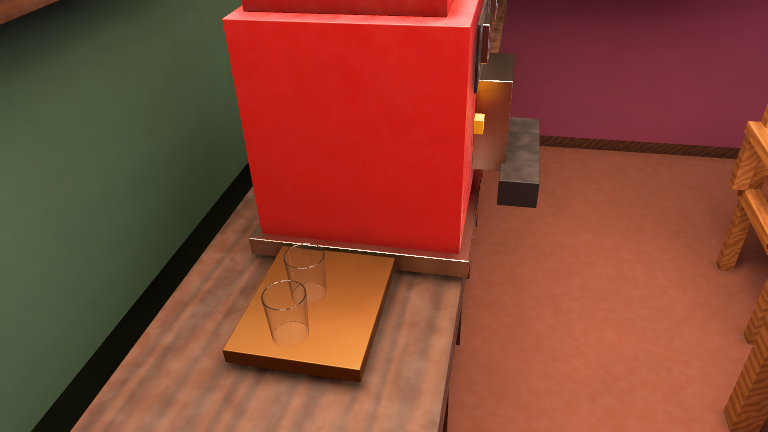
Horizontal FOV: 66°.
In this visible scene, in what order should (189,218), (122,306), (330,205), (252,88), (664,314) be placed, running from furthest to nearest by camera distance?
(664,314)
(189,218)
(122,306)
(330,205)
(252,88)

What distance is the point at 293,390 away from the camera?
936 millimetres

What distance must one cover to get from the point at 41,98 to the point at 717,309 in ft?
8.732

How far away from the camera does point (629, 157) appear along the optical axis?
3.740 meters

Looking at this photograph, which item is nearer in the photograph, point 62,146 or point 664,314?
point 62,146

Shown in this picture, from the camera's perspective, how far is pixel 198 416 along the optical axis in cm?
90.2

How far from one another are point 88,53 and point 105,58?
5.2 centimetres

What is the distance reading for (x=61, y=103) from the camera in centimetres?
113.5

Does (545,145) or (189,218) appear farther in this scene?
(545,145)

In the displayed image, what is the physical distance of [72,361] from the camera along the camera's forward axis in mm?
1232

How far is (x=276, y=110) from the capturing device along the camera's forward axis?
1034mm

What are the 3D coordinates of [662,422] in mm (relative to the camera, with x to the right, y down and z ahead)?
(1006, 746, 2147)

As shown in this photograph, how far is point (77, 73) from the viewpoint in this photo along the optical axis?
1.170m

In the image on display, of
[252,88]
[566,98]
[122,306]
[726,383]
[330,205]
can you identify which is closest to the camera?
[252,88]

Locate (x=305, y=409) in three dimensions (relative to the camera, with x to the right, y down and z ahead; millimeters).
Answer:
(-120, 295, 906)

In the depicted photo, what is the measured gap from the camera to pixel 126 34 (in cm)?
130.6

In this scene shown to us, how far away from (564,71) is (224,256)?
2926 millimetres

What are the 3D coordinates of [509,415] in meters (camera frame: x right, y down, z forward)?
(0.463, 0.736, 2.192)

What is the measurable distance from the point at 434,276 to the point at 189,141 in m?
0.835

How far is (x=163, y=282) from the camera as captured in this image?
2189mm

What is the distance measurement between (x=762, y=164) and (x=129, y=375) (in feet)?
8.516

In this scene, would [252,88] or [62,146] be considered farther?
[62,146]

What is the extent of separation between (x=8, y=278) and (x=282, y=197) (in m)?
0.499
